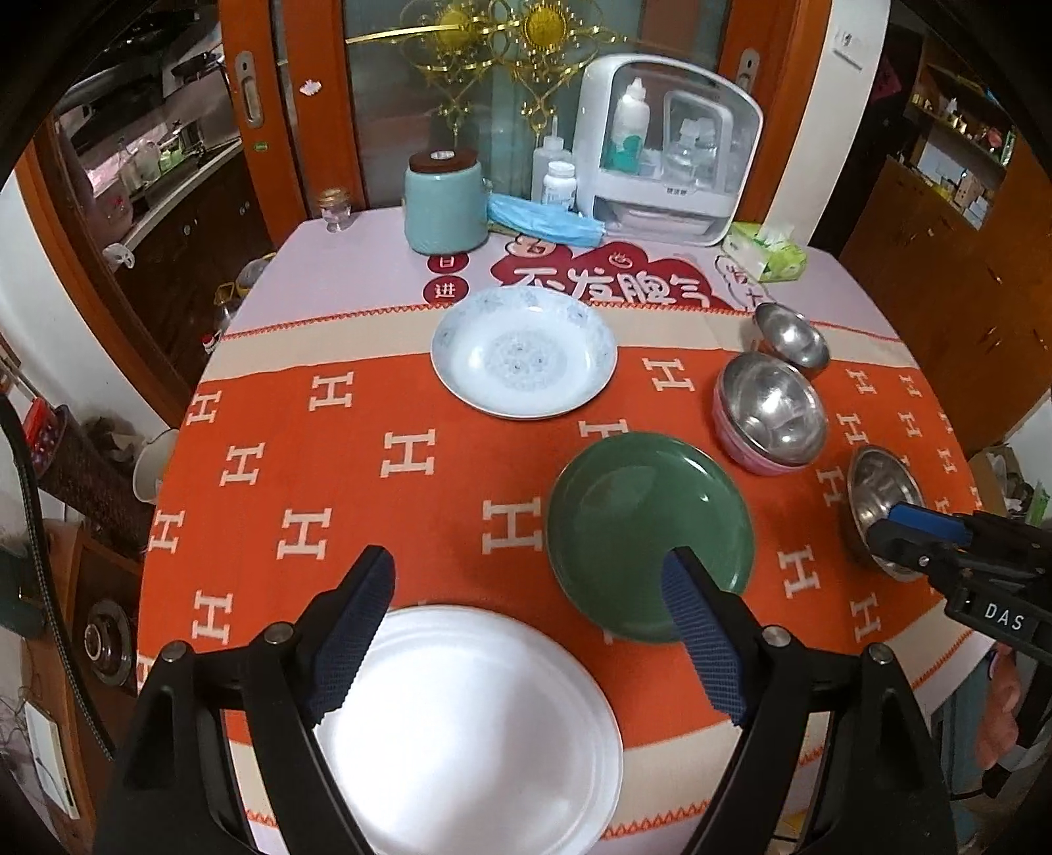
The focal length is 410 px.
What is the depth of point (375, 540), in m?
0.296
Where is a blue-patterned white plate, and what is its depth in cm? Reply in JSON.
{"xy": [520, 351], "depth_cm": 39.8}
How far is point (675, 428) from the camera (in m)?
0.368
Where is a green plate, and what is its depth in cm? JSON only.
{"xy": [637, 497], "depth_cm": 32.1}
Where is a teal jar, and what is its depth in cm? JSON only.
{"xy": [447, 194], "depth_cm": 42.1}
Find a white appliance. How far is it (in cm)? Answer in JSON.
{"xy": [644, 203], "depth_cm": 48.4}
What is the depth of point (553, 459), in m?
0.344
